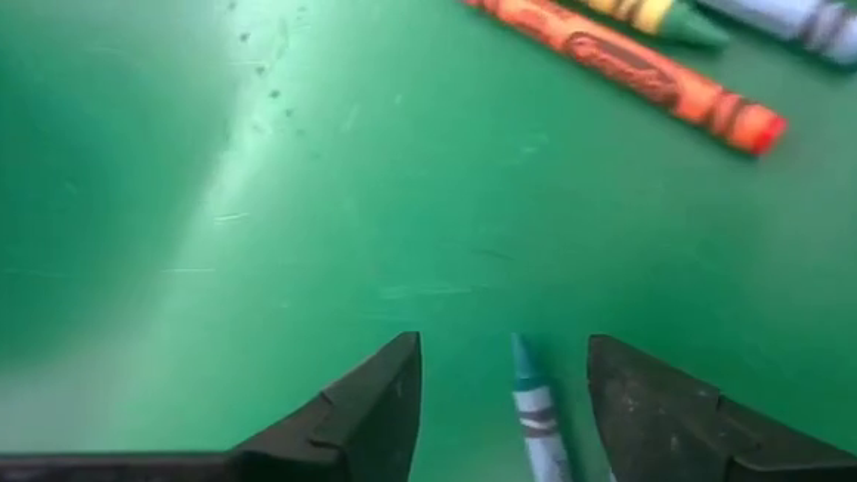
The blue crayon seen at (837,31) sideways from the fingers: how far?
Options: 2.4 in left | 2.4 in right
2.4 in right
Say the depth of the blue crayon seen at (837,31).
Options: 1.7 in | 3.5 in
3.5 in
